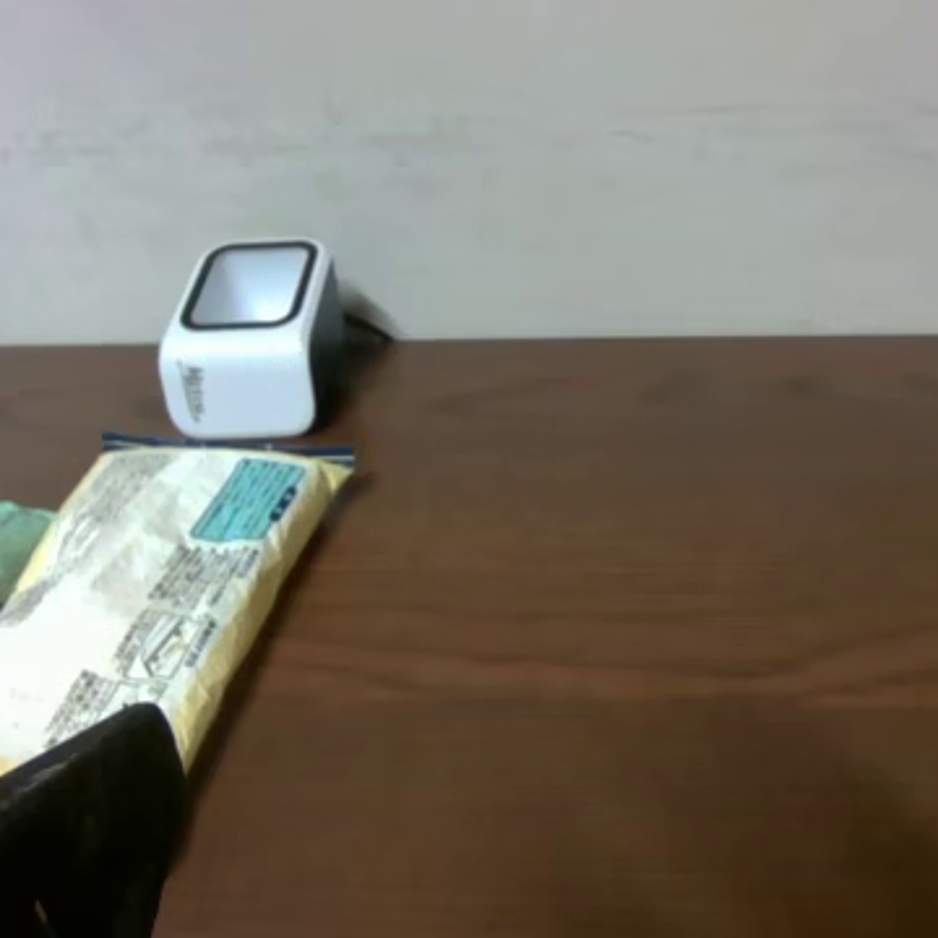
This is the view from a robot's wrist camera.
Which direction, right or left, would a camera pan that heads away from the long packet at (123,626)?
right

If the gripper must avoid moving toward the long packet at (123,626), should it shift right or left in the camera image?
right

